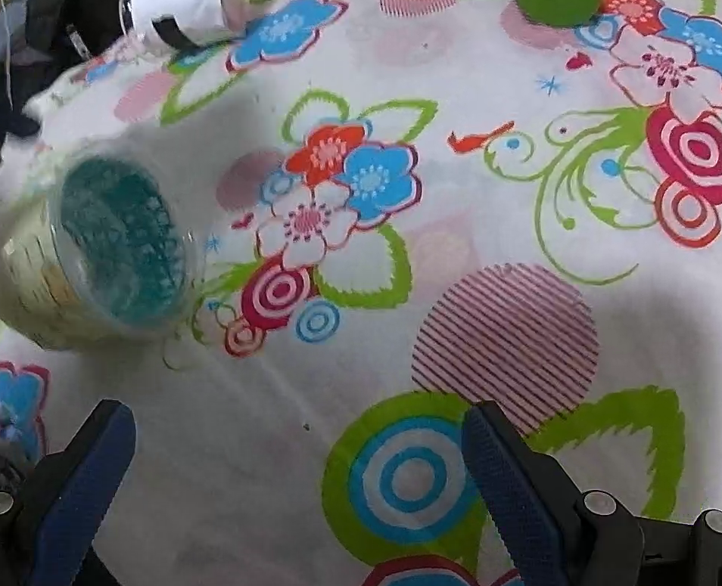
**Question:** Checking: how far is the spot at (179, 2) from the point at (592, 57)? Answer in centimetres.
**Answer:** 24.9

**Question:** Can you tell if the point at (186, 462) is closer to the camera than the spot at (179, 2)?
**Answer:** Yes.

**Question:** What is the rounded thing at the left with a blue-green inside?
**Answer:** It looks like a cup or tub lying on its side.

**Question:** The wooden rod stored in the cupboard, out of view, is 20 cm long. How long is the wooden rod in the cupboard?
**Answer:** The wooden rod is 20 cm long.

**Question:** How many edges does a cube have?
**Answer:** Twelve edges

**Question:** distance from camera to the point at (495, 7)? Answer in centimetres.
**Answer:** 23.1

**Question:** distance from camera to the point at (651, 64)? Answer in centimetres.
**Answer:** 18.2

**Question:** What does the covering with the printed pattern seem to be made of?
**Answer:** It seems to be made of fabric.

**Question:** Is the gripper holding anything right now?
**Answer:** No, the gripper's fingers are open with nothing between them but the view of the surface beyond.

